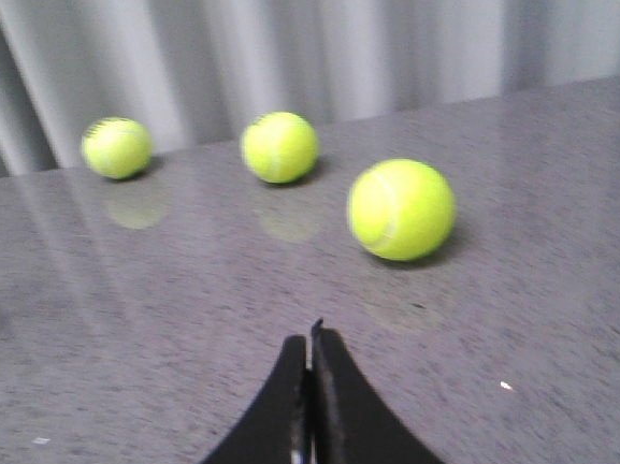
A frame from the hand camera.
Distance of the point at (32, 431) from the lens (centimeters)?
27.9cm

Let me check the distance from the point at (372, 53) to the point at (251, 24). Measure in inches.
5.5in

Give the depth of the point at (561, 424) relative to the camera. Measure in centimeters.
22.9cm

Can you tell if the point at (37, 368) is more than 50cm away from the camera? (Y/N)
N

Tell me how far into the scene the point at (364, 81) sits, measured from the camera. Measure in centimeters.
62.3cm

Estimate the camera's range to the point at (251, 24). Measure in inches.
23.3in

